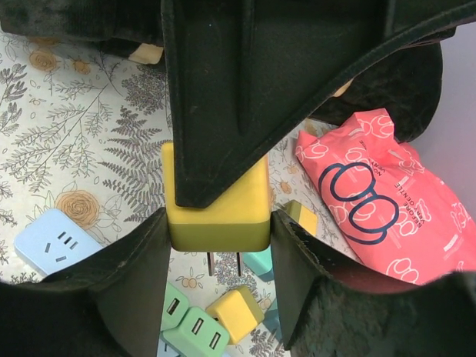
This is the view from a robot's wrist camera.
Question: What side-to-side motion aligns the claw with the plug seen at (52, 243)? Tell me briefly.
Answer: Maybe 0.135 meters left.

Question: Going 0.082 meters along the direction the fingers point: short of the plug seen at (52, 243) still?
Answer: No

